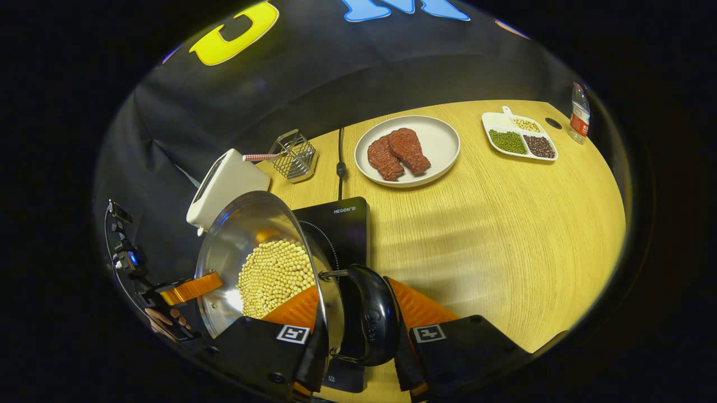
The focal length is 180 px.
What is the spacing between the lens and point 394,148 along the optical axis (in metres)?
0.311

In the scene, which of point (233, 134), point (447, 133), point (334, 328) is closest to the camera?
point (334, 328)

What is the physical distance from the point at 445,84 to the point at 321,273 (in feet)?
1.781

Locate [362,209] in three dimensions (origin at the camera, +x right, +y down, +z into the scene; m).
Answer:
(0.004, 0.006, 0.243)

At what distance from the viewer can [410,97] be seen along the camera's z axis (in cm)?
39.2

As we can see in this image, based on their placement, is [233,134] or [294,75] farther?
[233,134]

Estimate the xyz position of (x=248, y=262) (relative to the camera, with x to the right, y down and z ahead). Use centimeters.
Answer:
(-15.7, 9.2, 21.0)

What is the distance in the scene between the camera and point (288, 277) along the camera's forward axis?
17.4 centimetres

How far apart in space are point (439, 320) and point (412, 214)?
0.208m

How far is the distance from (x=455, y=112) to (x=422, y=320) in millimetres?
487

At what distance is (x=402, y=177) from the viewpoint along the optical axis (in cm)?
30.3

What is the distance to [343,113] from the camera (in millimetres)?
446

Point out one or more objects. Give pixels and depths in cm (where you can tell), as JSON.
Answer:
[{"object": "cooktop", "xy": [336, 229], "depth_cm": 23.7}, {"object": "divided dish", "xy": [520, 137]}, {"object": "pot", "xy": [257, 257], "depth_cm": 20.8}]

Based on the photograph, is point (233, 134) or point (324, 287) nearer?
point (324, 287)

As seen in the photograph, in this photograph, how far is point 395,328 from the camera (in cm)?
7.0

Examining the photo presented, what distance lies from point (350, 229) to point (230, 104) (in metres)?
0.577

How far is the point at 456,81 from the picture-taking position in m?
0.320

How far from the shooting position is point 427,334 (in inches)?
2.23
